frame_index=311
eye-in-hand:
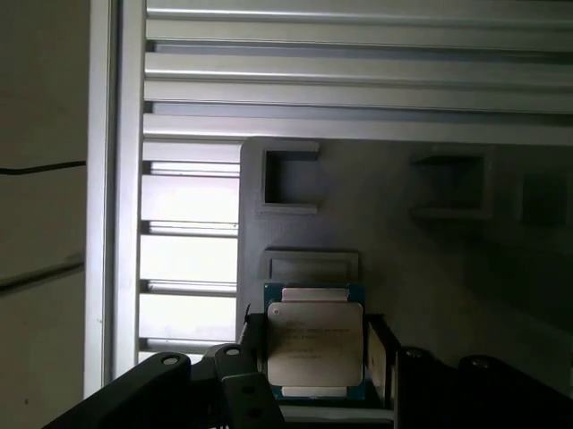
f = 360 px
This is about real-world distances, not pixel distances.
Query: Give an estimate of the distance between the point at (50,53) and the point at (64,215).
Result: Just about 48.5 cm.
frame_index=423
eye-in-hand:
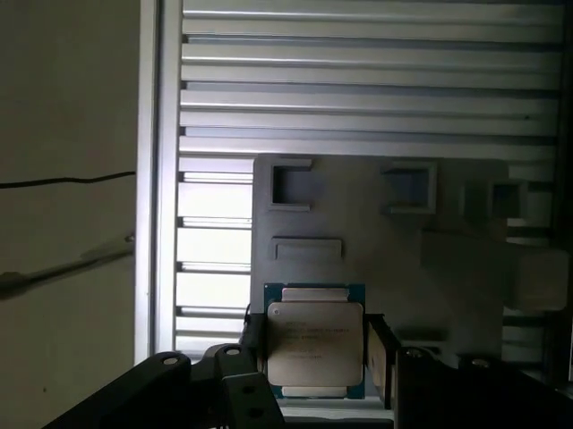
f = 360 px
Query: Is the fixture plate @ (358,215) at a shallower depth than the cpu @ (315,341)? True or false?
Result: false
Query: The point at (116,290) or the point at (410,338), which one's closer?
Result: The point at (410,338) is nearer.
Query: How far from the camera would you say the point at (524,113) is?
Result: The camera is 30.1 cm from the point at (524,113).
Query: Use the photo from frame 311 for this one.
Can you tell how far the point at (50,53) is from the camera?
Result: Roughly 103.9 cm from the viewpoint.
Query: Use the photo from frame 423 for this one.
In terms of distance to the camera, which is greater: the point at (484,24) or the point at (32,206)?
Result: I think the point at (32,206).
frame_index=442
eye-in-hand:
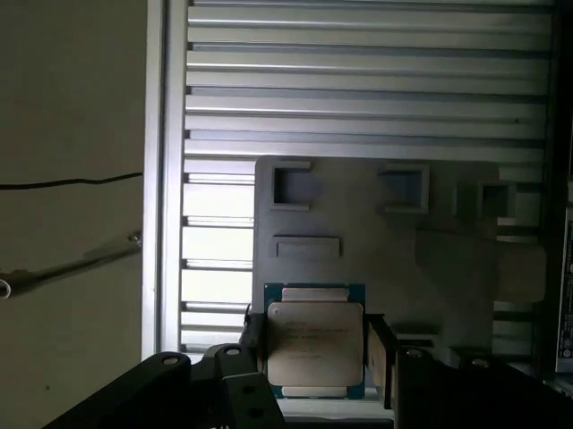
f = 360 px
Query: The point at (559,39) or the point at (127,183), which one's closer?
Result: The point at (559,39) is the nearer one.
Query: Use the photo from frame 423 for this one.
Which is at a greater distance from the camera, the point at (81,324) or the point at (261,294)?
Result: The point at (81,324) is farther.
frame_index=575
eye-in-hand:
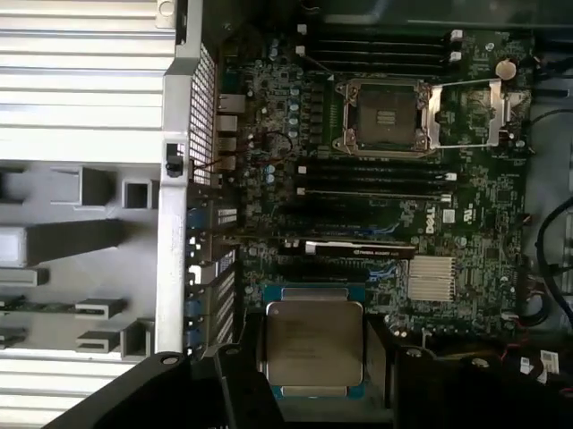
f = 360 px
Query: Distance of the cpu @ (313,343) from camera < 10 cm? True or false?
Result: false
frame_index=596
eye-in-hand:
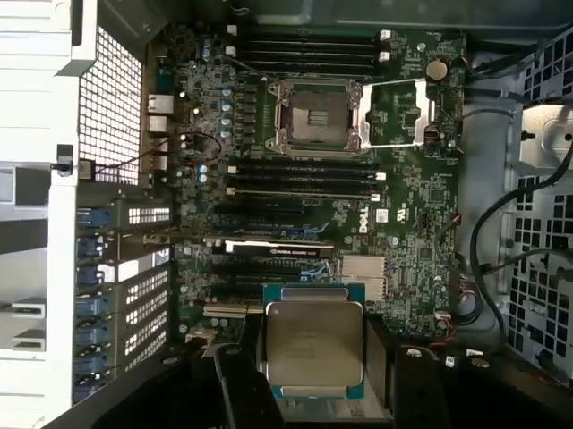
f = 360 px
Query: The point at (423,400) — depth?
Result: It's roughly 8.6 cm from the lens.
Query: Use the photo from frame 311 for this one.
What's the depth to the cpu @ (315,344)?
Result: Looks like 15.5 cm.
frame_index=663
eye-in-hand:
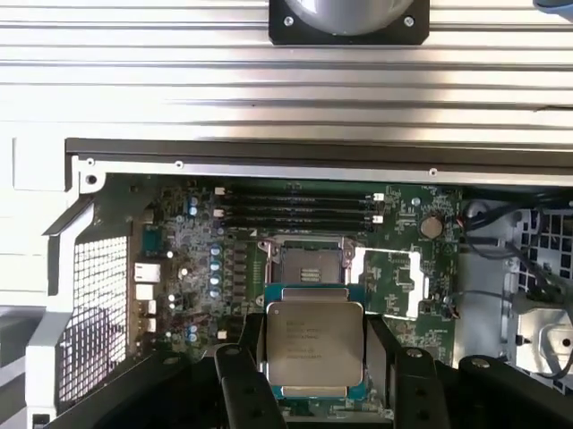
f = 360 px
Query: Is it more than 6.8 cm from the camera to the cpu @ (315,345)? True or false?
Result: true
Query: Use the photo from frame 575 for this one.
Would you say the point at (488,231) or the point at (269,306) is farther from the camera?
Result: The point at (488,231) sits farther back.
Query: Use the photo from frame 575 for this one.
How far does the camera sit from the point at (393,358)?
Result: Maybe 11.8 cm.
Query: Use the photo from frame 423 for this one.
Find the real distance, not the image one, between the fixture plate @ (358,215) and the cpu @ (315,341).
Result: Somewhere around 16.3 cm.
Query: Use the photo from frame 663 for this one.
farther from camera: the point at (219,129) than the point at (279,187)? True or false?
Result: false
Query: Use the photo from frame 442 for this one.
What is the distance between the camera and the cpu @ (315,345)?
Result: Depth: 15.6 cm.
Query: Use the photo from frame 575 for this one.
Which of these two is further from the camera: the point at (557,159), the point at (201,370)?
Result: The point at (557,159) sits farther back.
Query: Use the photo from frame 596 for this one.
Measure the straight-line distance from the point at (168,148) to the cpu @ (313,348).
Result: Roughly 26.5 cm in a straight line.
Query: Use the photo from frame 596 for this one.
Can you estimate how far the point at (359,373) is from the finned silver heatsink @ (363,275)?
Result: My estimate is 20.0 cm.
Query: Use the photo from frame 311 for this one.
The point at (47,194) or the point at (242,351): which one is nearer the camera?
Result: The closer one is the point at (242,351).
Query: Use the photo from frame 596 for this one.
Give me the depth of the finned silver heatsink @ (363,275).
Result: The depth is 35.1 cm.
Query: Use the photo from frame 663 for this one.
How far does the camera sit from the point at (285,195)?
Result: I'd estimate 34.1 cm.
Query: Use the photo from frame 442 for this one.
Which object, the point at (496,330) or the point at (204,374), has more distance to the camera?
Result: I'd go with the point at (496,330).
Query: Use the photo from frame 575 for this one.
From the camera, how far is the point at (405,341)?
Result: About 35.6 cm.
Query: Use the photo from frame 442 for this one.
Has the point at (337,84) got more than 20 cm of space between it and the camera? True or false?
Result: true
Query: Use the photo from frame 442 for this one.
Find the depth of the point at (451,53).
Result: It's 31.5 cm away.
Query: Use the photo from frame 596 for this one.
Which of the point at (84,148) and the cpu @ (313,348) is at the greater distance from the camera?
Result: My answer is the point at (84,148).
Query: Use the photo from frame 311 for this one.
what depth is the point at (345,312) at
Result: Estimated at 15.6 cm.
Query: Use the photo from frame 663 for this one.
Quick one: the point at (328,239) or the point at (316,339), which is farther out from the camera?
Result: The point at (328,239) is deeper.
